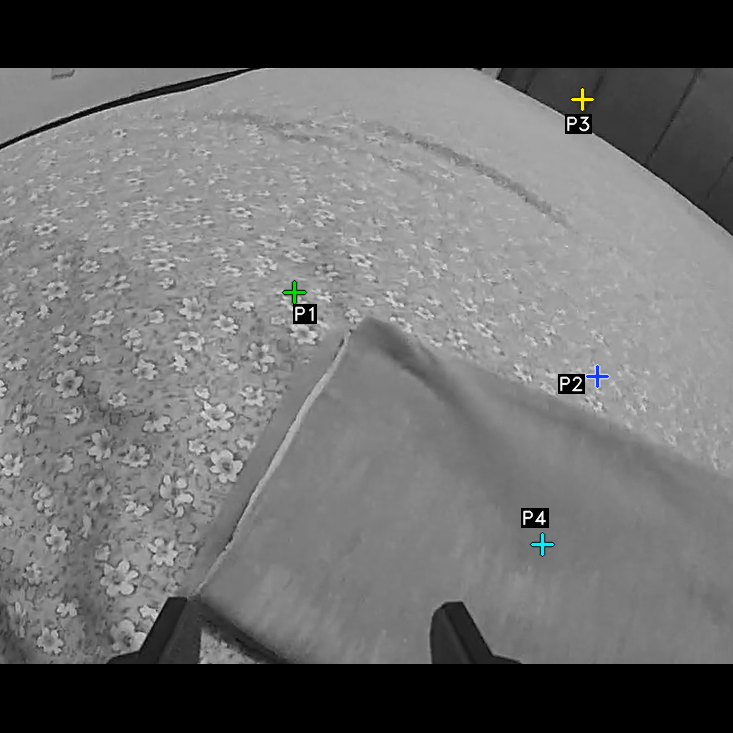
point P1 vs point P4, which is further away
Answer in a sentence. Of the two, point P1 and point P4, the farther is point P1.
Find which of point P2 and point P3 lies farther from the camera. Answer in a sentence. Given point P2 and point P3, the farther one from the lens is point P3.
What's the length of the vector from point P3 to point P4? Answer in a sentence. The 3D distance between point P3 and point P4 comes to 316.8 cm.
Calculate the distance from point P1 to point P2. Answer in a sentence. In the real scene, point P1 and point P2 are separated by 17.8 cm, point to point.
